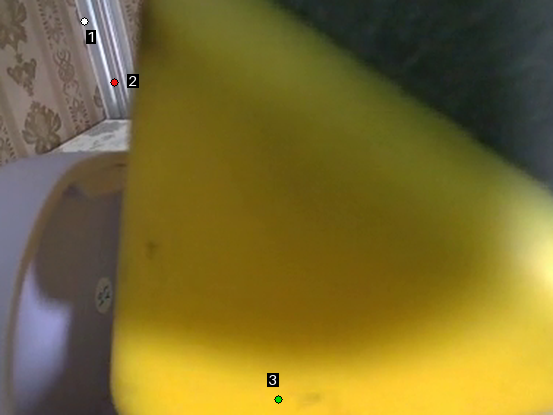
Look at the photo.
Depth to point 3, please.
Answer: 0.043m
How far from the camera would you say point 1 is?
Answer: 0.779m
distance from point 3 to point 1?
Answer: 0.825m
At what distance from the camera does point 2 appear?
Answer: 0.819m
